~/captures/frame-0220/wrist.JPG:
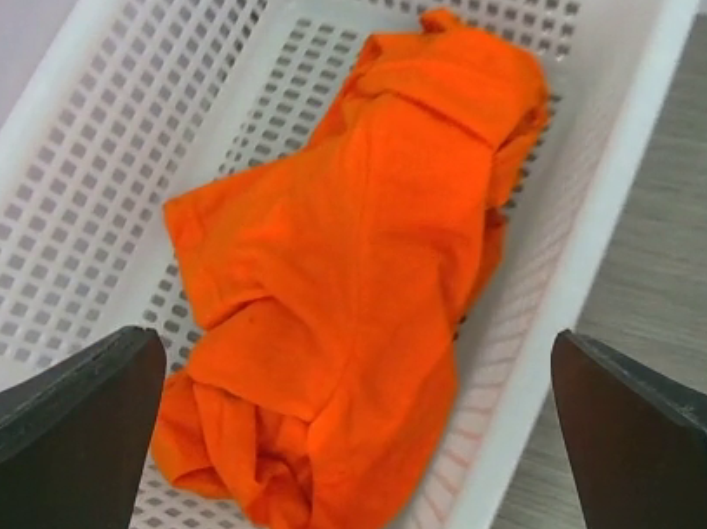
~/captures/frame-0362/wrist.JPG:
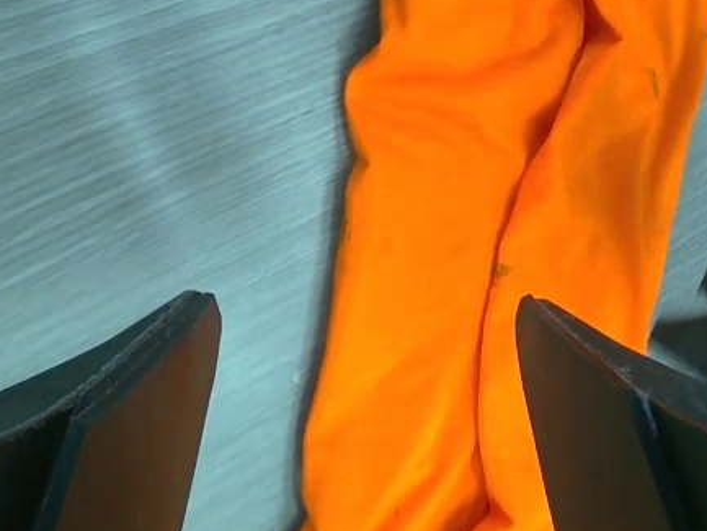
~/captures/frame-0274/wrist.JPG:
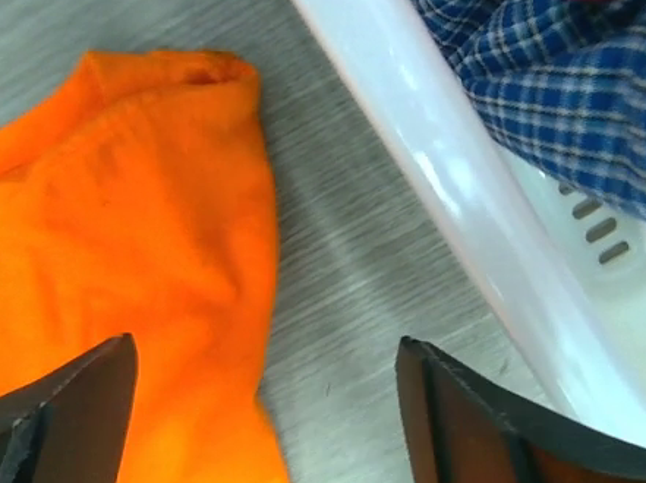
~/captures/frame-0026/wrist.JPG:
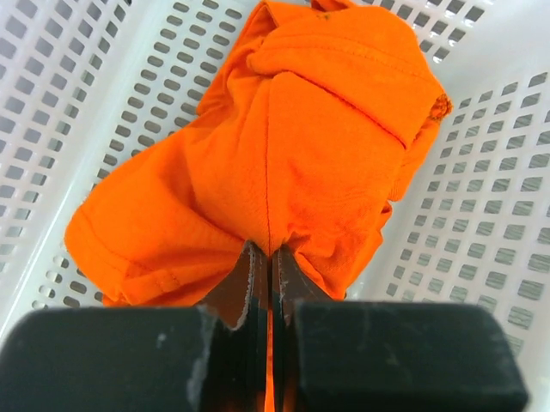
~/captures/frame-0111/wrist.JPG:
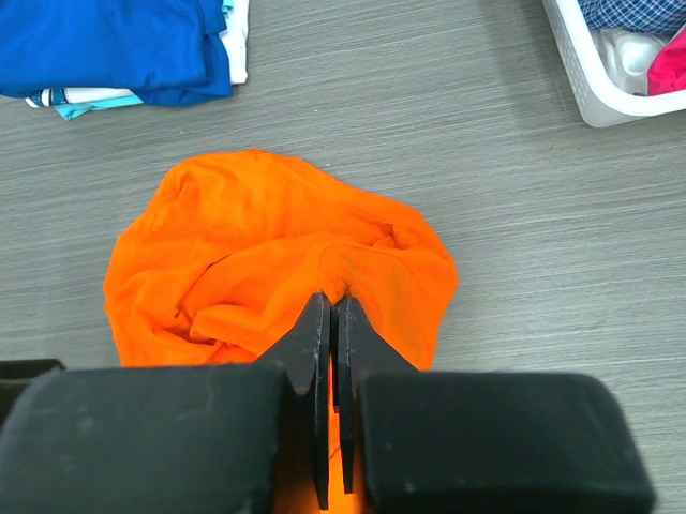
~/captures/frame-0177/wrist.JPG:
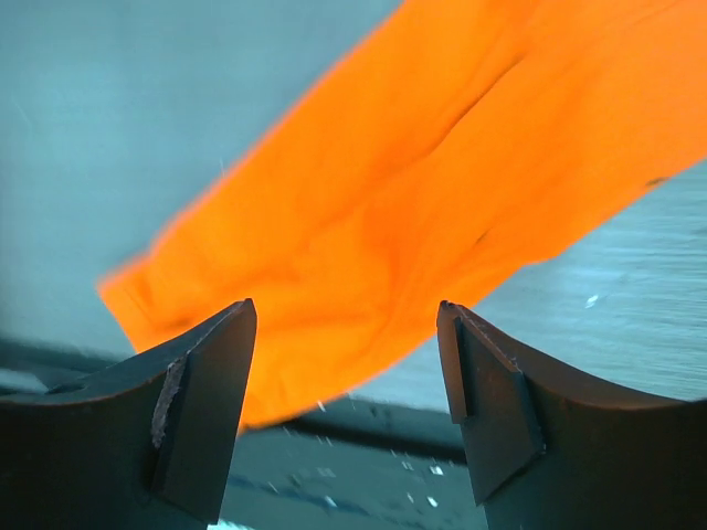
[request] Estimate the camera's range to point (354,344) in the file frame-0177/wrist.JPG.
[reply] ~32.6 centimeters
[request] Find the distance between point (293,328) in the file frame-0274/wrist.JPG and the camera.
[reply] ~20.1 centimeters
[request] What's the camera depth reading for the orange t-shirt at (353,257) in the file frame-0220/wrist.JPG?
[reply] ~29.9 centimeters
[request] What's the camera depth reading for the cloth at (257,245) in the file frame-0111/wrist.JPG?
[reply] ~39.6 centimeters
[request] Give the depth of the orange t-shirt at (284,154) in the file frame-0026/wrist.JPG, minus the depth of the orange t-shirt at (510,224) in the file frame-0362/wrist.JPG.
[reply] -15.9 centimeters
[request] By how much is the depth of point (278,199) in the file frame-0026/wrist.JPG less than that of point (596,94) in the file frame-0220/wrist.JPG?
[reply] 19.0 centimeters
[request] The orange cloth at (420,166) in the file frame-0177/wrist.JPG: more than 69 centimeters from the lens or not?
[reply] nope
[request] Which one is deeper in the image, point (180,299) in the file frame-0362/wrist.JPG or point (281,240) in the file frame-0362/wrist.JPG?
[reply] point (281,240) in the file frame-0362/wrist.JPG
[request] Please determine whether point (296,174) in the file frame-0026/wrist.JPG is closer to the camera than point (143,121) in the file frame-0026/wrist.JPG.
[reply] yep
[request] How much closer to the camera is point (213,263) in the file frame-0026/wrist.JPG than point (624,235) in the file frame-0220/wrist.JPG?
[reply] 19.0 centimeters
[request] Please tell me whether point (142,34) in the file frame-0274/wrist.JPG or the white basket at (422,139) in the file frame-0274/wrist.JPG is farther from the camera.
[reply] point (142,34) in the file frame-0274/wrist.JPG
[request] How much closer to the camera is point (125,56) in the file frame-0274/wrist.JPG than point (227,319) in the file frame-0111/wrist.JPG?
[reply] 19.7 centimeters
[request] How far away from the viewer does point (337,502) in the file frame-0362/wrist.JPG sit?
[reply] ~28.4 centimeters
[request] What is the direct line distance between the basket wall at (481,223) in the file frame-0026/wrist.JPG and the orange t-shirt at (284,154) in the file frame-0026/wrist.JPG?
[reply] ~9.1 centimeters
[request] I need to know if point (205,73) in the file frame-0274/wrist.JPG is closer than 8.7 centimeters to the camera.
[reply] nope
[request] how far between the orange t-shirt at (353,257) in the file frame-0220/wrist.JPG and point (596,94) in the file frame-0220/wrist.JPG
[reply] ~14.4 centimeters
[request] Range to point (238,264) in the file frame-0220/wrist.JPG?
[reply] ~33.2 centimeters
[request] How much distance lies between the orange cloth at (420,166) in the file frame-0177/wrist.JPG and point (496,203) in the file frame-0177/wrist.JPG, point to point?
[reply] ~5.6 centimeters
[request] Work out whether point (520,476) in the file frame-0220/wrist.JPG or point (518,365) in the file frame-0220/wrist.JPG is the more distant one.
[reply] point (520,476) in the file frame-0220/wrist.JPG
